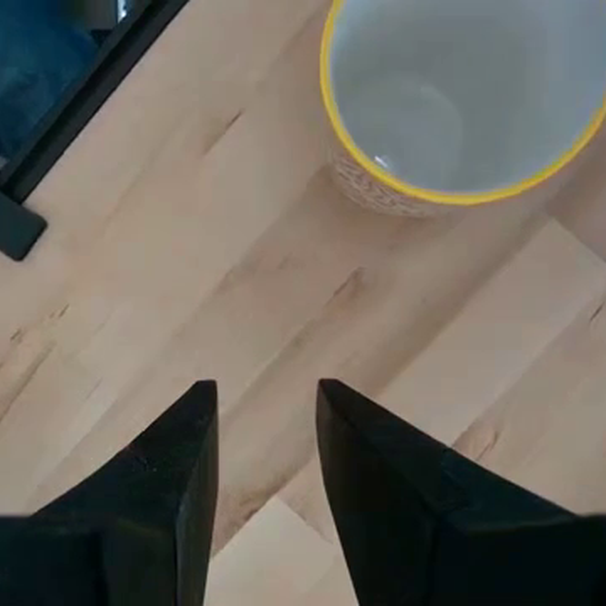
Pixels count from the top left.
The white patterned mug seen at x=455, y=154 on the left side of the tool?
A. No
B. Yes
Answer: A
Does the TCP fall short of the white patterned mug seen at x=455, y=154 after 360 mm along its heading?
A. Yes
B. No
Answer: B
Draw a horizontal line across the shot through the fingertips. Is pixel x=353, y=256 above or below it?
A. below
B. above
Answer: B
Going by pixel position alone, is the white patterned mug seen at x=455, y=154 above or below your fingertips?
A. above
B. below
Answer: A
